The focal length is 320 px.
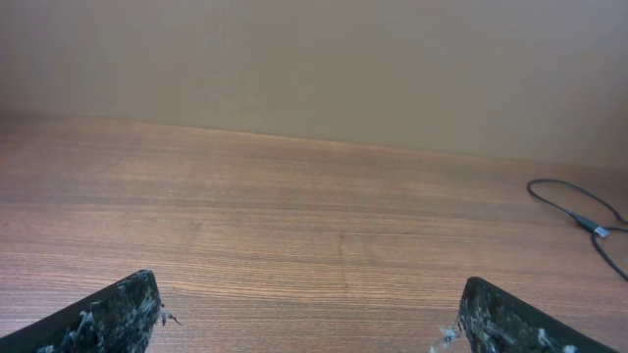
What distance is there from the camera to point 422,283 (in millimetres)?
332

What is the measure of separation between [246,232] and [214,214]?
5.2 cm

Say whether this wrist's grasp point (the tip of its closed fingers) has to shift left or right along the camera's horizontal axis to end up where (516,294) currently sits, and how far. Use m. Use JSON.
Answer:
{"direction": "right", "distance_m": 0.216}

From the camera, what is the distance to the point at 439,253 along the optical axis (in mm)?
378

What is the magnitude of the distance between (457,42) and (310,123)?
294 mm

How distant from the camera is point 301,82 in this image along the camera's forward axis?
572mm

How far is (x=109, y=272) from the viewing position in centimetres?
29.3

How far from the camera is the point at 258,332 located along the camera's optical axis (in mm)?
262

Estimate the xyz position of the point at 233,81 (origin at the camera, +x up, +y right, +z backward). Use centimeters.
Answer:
(17.0, -14.5, -56.5)

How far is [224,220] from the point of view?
38.0 centimetres

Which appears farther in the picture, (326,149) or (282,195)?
(326,149)

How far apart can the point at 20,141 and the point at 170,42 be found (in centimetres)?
26.9

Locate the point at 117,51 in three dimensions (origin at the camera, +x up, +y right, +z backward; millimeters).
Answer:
(211, -331, -529)

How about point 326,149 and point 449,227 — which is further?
point 326,149

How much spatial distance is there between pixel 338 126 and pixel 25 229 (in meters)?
0.48

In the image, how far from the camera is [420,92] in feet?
1.94

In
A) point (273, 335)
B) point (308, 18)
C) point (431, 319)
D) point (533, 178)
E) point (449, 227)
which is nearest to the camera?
point (273, 335)

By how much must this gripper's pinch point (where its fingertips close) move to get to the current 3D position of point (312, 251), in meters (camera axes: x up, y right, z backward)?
(-0.048, -0.001, -0.258)

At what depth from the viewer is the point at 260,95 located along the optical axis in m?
0.58

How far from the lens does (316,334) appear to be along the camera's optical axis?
0.876 feet

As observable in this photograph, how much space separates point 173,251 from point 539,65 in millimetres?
670

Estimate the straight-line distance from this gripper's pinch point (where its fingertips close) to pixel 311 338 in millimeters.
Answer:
197

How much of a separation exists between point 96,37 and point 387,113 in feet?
1.69

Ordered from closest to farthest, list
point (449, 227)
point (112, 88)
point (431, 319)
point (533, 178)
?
point (431, 319), point (449, 227), point (112, 88), point (533, 178)

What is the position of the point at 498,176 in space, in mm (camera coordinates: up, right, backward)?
(3, 343, -589)

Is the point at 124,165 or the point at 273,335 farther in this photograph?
the point at 124,165

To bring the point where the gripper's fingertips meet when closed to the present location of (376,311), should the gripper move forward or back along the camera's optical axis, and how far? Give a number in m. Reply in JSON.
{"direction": "forward", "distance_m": 0.200}
